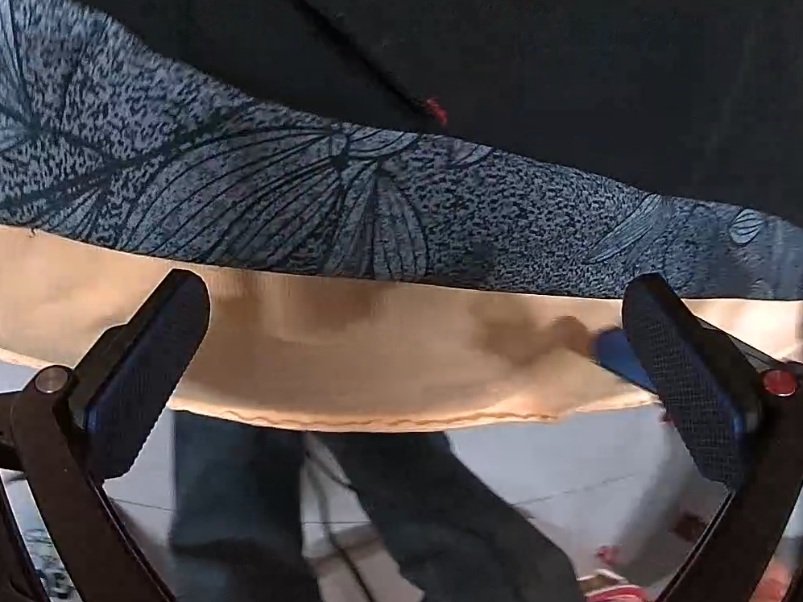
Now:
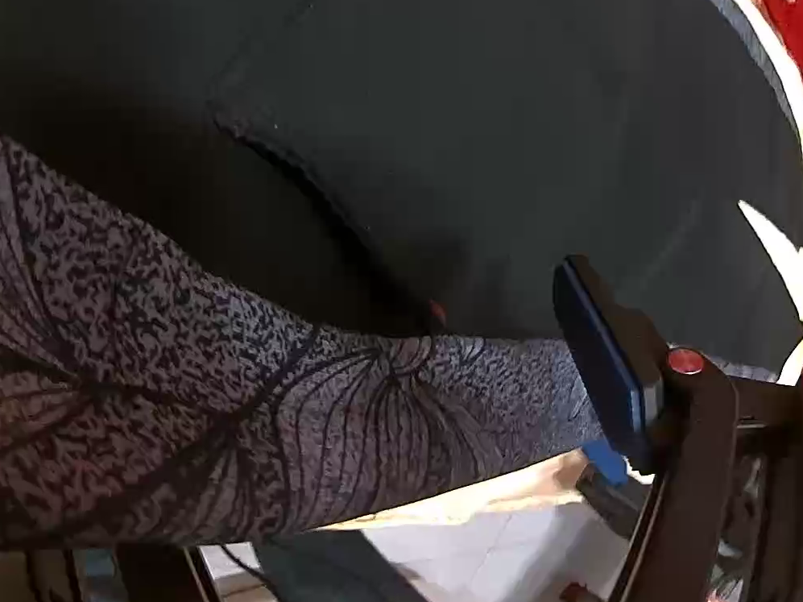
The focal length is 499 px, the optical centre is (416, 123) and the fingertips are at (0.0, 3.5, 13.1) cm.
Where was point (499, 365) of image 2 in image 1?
[499, 182]
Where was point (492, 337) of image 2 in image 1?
[504, 150]
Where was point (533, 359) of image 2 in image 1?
[552, 189]
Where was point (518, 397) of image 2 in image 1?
[512, 222]
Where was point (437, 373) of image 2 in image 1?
[411, 168]
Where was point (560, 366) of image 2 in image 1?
[593, 206]
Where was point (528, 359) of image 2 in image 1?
[545, 187]
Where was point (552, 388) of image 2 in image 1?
[568, 226]
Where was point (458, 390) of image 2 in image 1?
[429, 193]
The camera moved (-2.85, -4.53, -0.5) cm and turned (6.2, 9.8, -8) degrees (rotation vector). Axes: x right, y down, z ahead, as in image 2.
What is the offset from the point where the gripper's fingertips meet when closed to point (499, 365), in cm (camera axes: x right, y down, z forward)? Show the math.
Same point in image 1: (499, 182)
Lens distortion: too large to triangulate
Depth ≈ 14.3 cm
Right of the camera ≈ 2.6 cm
Down from the camera ≈ 7.6 cm
Offset = (right, down, depth) − fingertips = (2.6, 7.6, 14.3) − (0.0, 3.5, 13.1) = (2.6, 4.1, 1.2) cm
Would the fingertips close on that exact spot? no
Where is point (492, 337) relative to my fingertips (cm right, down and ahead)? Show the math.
Same point in image 1: (504, 150)
Lens distortion: too large to triangulate
Depth ≈ 15.0 cm
Right of the camera ≈ 2.4 cm
Down from the camera ≈ 6.9 cm
Offset = (right, down, depth) − fingertips = (2.4, 6.9, 15.0) − (0.0, 3.5, 13.1) = (2.4, 3.4, 1.9) cm
Would the fingertips close on that exact spot? no
